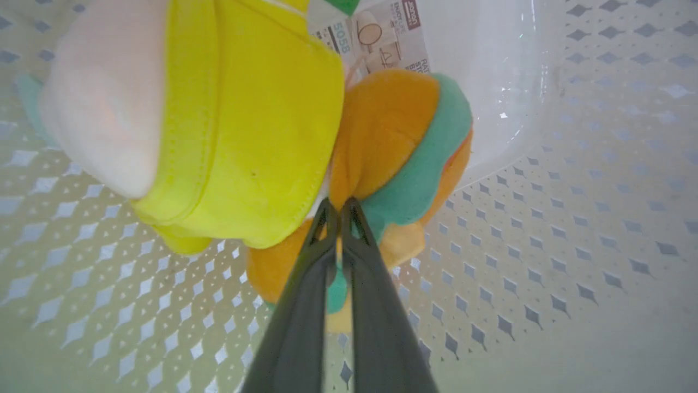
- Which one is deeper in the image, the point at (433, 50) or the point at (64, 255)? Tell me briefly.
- the point at (433, 50)
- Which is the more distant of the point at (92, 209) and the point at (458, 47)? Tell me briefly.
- My answer is the point at (458, 47).
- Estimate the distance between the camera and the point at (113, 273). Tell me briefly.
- 0.132 metres or so.
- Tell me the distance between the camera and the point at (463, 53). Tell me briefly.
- The depth is 0.170 metres.
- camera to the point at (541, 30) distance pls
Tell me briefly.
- The depth is 0.156 metres.
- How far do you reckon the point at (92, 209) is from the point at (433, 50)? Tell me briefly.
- Just about 0.216 metres.
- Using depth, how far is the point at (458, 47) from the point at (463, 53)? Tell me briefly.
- Looks like 0.005 metres.
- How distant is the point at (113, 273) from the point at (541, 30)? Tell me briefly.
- Somewhere around 0.275 metres.
